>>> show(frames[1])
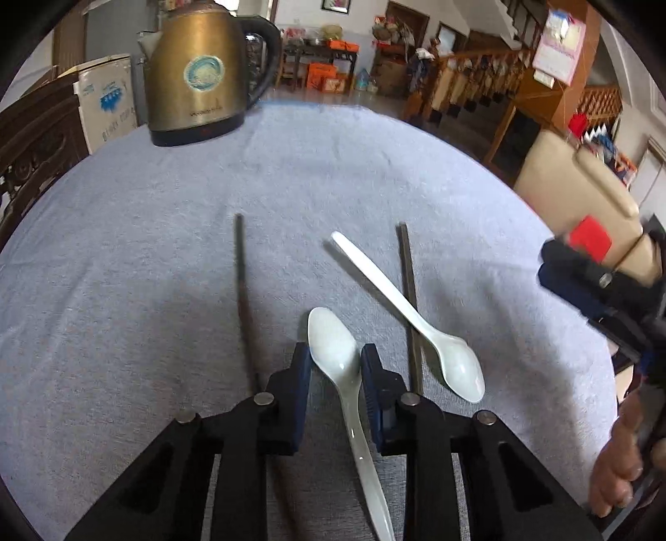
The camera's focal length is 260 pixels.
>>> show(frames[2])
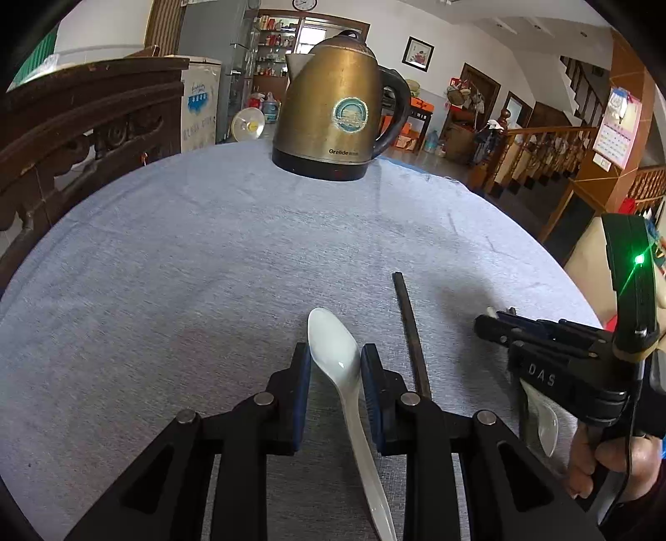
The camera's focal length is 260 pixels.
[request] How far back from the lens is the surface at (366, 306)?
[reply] The distance between the lens and the surface at (366, 306) is 18.4 centimetres.
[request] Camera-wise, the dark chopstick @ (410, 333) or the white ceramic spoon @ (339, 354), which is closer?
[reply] Out of the dark chopstick @ (410, 333) and the white ceramic spoon @ (339, 354), closest to the camera is the white ceramic spoon.
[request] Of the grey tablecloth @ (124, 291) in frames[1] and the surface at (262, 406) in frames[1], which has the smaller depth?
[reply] Of the grey tablecloth @ (124, 291) in frames[1] and the surface at (262, 406) in frames[1], the shallower in depth is the surface at (262, 406) in frames[1].
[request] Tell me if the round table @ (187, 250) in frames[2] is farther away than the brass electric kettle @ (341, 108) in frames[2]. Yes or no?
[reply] no
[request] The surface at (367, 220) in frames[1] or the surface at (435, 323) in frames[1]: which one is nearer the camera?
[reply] Of the surface at (367, 220) in frames[1] and the surface at (435, 323) in frames[1], the one in front from the camera's view is the surface at (435, 323) in frames[1].
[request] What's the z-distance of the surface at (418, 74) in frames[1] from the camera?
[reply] Along the camera's viewing axis, the surface at (418, 74) in frames[1] is 200.1 centimetres out.
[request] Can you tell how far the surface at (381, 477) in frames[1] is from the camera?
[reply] The depth of the surface at (381, 477) in frames[1] is 10.0 centimetres.
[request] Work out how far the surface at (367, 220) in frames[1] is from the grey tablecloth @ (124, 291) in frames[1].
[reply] From the surface at (367, 220) in frames[1] to the grey tablecloth @ (124, 291) in frames[1] it is 19.9 centimetres.
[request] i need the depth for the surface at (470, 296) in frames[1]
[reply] The camera is separated from the surface at (470, 296) in frames[1] by 18.0 centimetres.
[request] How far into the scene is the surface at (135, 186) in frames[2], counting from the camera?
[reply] The range from the camera to the surface at (135, 186) in frames[2] is 24.8 centimetres.
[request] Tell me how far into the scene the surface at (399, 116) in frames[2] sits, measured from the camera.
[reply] The camera's distance to the surface at (399, 116) in frames[2] comes out to 35.7 centimetres.
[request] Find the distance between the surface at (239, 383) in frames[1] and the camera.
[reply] In camera coordinates, the surface at (239, 383) in frames[1] has a depth of 11.9 centimetres.
